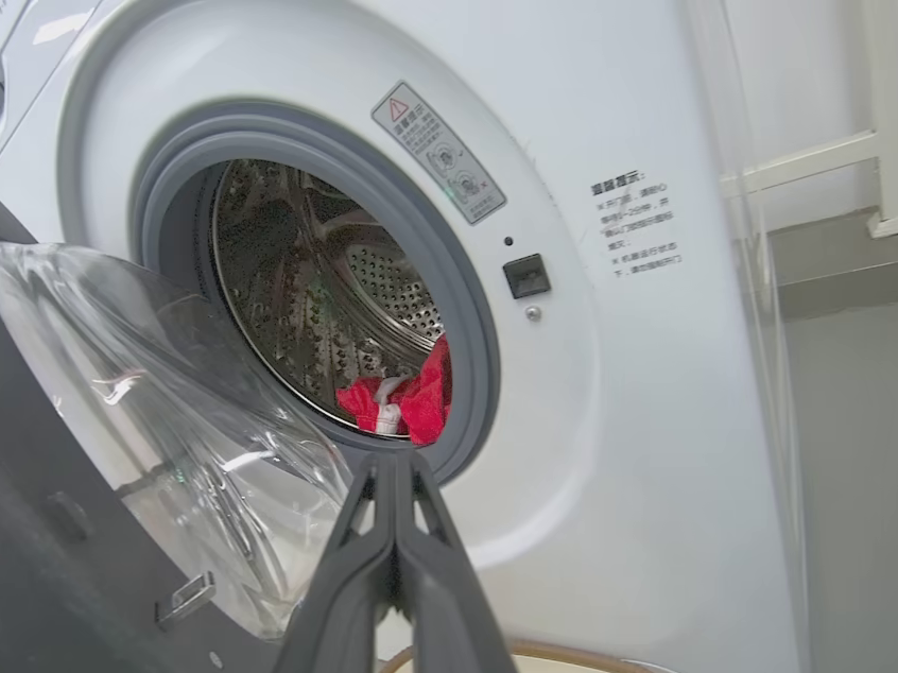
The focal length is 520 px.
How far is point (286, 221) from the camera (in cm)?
66.5
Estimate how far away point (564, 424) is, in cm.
33.4
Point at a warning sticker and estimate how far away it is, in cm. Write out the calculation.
Pixel: (437, 152)
Endpoints: (386, 95), (493, 212)
Size in the image = √((493 − 386)² + (212 − 95)²) = 159 px
Actual size ≈ 8.2 cm
Distance from the camera = focal length × actual size / size in the image = 520 × 8.2 / 159 = 26.8 cm
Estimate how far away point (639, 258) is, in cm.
23.8
